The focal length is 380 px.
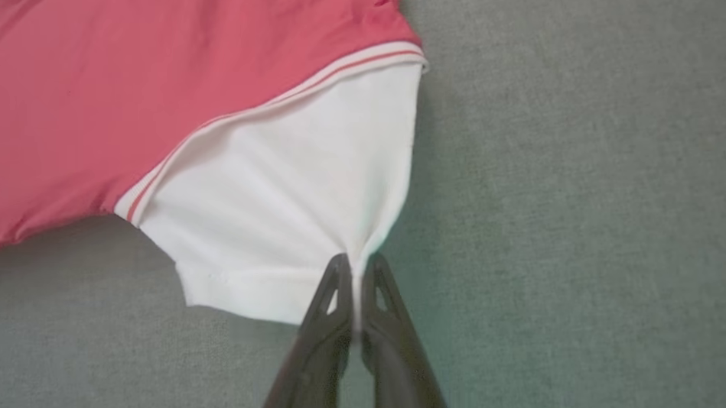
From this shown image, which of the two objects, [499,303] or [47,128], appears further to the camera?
[47,128]

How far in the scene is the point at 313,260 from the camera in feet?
0.455

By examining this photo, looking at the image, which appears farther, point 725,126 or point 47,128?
point 47,128

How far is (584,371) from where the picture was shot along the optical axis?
0.154m

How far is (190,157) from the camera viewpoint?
0.170 meters

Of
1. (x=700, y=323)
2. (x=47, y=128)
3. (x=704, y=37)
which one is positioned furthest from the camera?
(x=47, y=128)

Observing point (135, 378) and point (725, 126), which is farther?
point (135, 378)

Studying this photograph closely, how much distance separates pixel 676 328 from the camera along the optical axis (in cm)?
15.2

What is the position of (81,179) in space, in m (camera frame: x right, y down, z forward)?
(-0.164, -0.014, 0.215)

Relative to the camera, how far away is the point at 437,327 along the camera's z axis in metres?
0.169

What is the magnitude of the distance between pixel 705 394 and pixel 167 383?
0.245 metres

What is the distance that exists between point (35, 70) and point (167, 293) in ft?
0.701

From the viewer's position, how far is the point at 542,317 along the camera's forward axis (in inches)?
6.41

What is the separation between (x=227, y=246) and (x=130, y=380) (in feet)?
0.364

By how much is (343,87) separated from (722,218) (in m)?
0.172

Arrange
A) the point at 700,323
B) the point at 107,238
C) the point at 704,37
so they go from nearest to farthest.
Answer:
the point at 700,323 < the point at 704,37 < the point at 107,238

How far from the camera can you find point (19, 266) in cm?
22.7

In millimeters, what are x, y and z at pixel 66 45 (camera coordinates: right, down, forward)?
(-219, -118, 276)

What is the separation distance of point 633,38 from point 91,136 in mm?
309

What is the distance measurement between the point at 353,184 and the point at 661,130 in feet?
0.475

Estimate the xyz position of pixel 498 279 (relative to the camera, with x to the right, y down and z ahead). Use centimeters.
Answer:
(6.1, 3.4, 17.0)

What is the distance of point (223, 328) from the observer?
7.41 inches

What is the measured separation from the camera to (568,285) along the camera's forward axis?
0.164 m
